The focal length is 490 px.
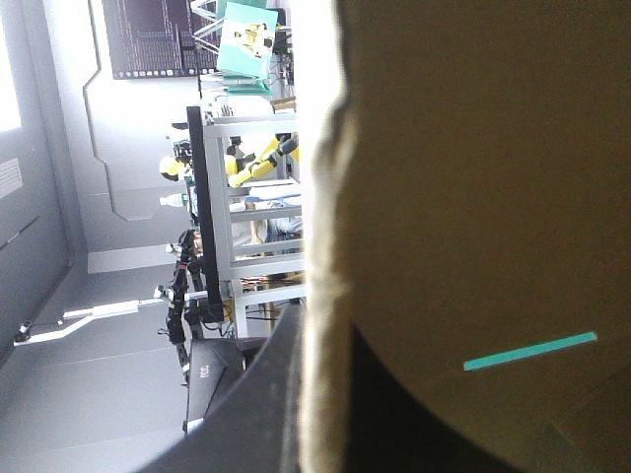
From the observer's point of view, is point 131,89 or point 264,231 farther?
point 131,89

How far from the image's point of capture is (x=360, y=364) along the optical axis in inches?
3.44

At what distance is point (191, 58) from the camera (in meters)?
3.11

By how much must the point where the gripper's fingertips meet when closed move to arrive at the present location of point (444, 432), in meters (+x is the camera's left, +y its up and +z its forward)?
(-0.017, 0.001, -0.053)

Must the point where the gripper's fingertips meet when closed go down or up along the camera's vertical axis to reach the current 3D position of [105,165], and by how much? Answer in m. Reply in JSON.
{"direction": "up", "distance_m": 0.481}

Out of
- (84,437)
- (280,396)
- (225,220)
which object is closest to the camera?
(280,396)

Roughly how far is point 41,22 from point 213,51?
2.30 meters

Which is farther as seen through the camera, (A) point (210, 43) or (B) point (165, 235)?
(B) point (165, 235)

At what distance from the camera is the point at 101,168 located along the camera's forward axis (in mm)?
4672

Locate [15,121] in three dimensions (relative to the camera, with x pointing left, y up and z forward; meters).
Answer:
(2.414, 0.739, 4.014)

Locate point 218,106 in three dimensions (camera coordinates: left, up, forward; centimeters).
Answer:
(62.2, 70.4, 325.6)

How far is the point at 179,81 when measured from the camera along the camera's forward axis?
464.4cm

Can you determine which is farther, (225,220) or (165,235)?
(165,235)

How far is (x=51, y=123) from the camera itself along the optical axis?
451.1 centimetres

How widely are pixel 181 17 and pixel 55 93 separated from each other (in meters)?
1.34

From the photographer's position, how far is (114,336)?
3646 millimetres

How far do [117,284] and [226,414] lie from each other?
4944mm

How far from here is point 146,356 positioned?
342.6cm

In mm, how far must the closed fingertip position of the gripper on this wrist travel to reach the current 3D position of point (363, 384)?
40

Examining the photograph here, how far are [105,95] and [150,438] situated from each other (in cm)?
311.5

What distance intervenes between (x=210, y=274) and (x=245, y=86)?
1.79 metres

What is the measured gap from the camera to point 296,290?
193.7 cm

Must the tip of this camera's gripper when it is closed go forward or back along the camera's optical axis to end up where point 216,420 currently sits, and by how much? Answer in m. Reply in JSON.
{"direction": "back", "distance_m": 0.049}

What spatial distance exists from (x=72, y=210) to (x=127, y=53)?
5.151 ft

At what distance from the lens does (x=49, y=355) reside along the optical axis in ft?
11.39

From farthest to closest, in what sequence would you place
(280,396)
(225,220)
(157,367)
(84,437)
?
(157,367) → (84,437) → (225,220) → (280,396)

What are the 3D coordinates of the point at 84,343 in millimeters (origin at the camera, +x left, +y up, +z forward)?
(1654, -956, 3580)
